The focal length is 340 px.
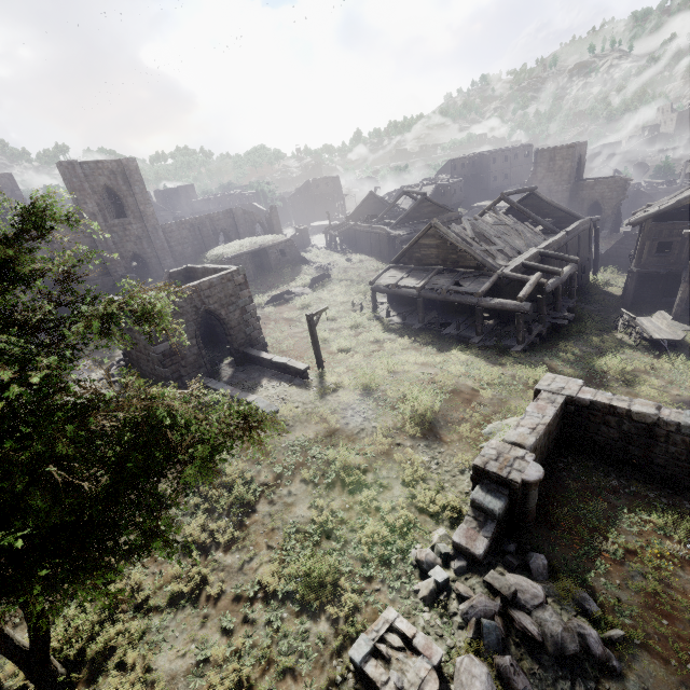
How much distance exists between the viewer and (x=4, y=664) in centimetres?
770

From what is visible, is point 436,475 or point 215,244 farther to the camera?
point 215,244

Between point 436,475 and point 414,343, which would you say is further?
point 414,343

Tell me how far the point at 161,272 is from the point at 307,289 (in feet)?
52.4

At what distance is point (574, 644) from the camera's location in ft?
22.9

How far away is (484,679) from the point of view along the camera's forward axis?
21.9ft

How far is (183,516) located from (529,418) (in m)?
11.6

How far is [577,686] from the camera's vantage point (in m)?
6.72

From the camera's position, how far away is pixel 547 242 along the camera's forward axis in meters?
24.5

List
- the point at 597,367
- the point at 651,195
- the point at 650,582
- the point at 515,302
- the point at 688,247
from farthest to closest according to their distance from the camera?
1. the point at 651,195
2. the point at 688,247
3. the point at 515,302
4. the point at 597,367
5. the point at 650,582

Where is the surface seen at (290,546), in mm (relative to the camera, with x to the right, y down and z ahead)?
(-1558, 5755, 9875)

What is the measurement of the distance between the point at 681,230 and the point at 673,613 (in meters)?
23.1

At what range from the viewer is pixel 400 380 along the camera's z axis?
16688 millimetres

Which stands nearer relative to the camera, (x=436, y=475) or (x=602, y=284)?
(x=436, y=475)

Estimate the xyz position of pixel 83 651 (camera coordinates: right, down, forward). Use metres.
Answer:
(-5.93, 6.96, 7.83)

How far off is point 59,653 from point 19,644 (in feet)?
4.46

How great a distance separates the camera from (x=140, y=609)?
28.2 ft

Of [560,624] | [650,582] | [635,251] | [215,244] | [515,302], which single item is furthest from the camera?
[215,244]

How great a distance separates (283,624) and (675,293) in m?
34.1

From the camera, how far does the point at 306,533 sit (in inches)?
404

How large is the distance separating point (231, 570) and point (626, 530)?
11.0m

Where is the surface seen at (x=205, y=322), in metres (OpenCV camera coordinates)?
(-9.68, -1.53, 23.92)

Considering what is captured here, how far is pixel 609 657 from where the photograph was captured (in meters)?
6.98
